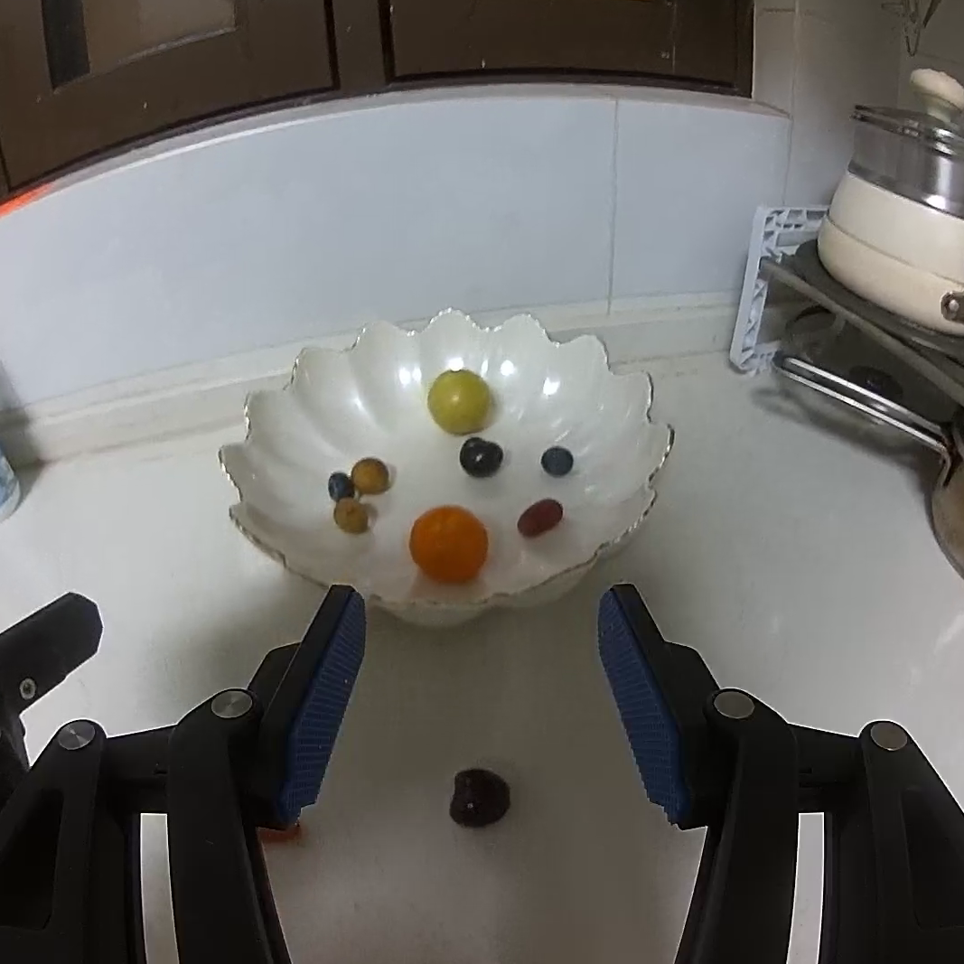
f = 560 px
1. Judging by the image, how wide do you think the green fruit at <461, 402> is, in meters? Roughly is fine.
0.05 m wide.
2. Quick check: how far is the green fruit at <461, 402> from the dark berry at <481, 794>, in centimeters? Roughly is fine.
About 27 cm.
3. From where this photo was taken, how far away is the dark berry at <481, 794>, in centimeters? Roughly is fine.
Looks like 21 cm.
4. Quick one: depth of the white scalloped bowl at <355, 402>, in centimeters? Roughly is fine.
I'd say 44 cm.
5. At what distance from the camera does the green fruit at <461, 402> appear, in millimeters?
Depth: 408 mm.
